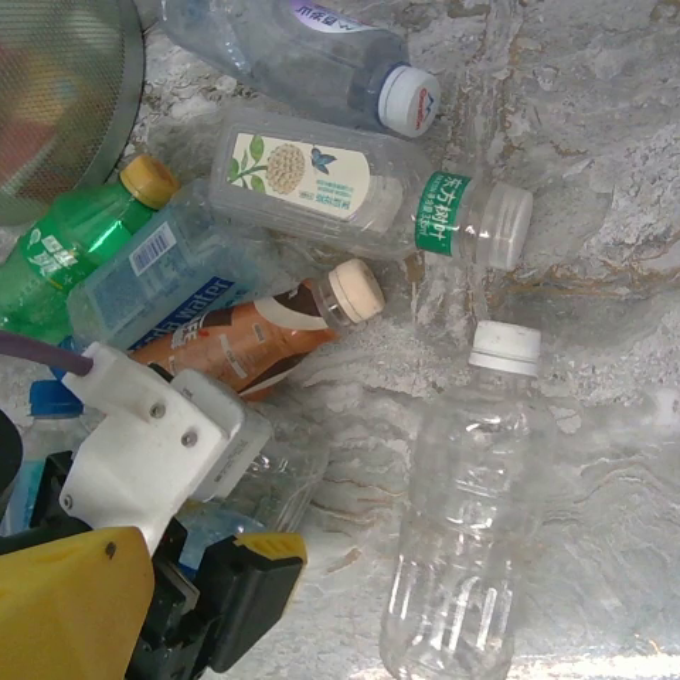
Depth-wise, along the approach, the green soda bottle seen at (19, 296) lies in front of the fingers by 25.7 cm.
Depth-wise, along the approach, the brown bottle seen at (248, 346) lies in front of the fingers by 19.0 cm.
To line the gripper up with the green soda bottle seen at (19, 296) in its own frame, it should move 25.1 cm left and 5.1 cm down.
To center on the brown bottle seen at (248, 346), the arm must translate left.
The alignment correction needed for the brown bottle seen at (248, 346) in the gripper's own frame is 8.7 cm left and 5.3 cm down.
